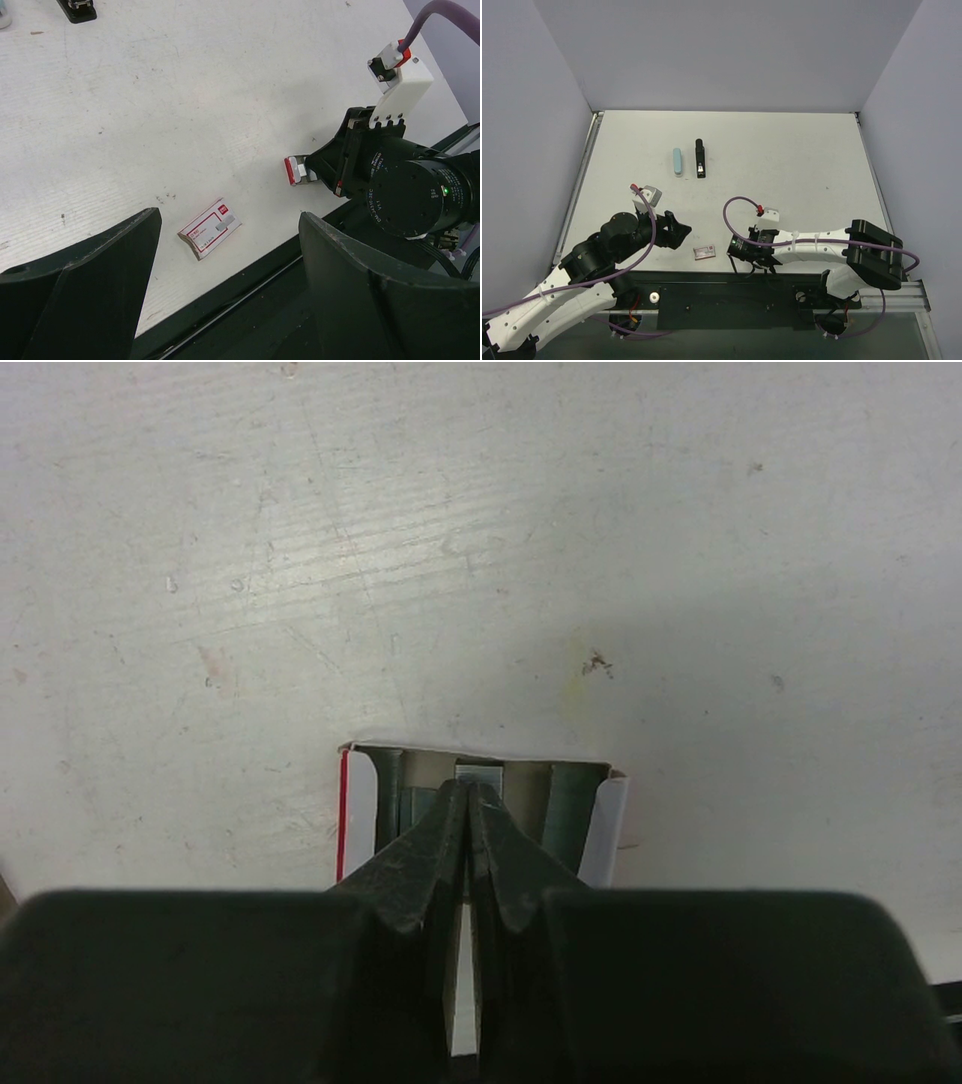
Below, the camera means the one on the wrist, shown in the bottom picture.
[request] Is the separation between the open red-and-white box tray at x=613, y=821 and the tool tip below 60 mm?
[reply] Yes.
